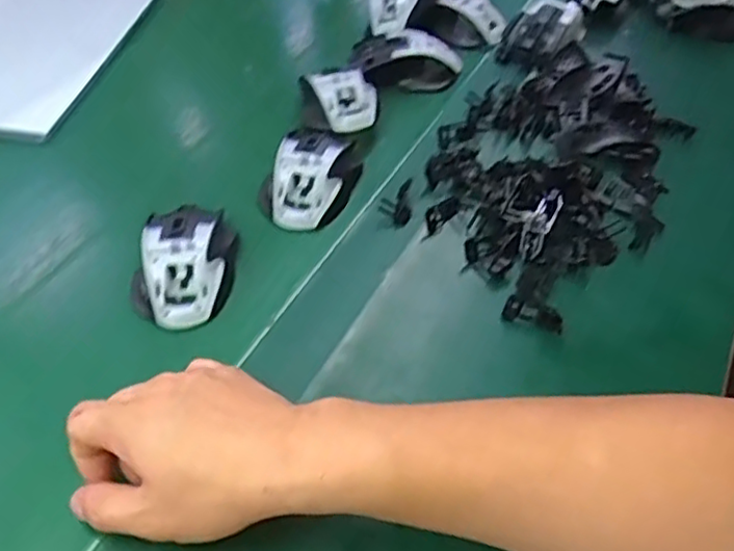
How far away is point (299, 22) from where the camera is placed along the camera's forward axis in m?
1.18

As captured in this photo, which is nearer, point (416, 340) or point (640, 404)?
point (640, 404)

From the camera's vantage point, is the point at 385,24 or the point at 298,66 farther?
the point at 298,66

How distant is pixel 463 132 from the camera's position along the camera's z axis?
2.052ft

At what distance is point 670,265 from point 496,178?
15.8cm

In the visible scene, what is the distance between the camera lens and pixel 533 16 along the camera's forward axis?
0.72 m

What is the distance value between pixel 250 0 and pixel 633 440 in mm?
1015

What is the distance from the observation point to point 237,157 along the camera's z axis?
4.306ft

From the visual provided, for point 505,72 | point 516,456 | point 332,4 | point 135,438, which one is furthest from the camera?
point 332,4

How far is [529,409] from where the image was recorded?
34.4 centimetres

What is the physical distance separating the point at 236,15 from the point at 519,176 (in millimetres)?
739

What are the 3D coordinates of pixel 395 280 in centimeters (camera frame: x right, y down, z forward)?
(2.1, 0.4, 51.2)

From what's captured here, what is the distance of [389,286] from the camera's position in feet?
1.67

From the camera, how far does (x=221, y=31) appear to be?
1.15m

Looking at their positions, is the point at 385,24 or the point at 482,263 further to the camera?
the point at 385,24

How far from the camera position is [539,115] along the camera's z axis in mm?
639

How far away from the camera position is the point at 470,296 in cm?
51.8

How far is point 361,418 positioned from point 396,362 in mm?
123

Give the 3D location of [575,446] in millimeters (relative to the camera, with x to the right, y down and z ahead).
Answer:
(97, 80, 319)

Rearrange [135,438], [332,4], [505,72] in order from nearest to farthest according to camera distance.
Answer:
[135,438] → [505,72] → [332,4]

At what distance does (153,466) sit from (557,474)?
0.660 ft

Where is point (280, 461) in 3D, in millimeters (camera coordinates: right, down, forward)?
(-43, 92, 340)

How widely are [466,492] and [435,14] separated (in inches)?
21.74
